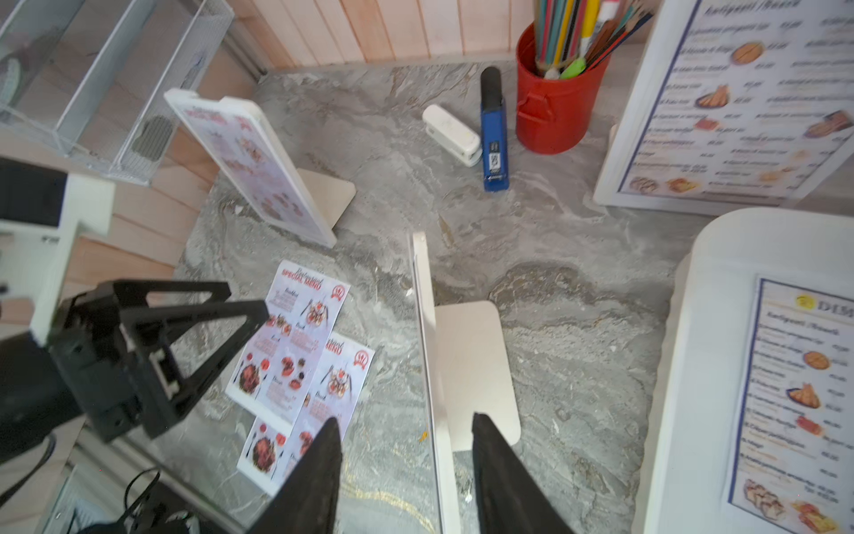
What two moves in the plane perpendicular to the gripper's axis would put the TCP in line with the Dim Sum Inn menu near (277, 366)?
left: 20.1 cm, down: 23.9 cm
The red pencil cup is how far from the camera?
33.0 cm
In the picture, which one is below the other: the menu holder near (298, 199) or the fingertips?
the fingertips
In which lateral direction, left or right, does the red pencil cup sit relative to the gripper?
right
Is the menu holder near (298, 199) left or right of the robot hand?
left
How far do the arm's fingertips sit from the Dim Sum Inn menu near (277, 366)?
41.3 cm
